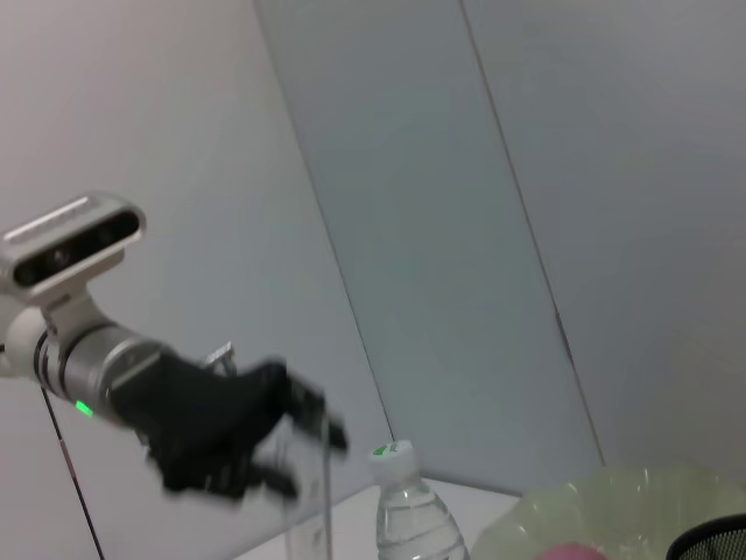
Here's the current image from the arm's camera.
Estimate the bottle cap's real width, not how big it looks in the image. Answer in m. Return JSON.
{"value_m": 0.029}

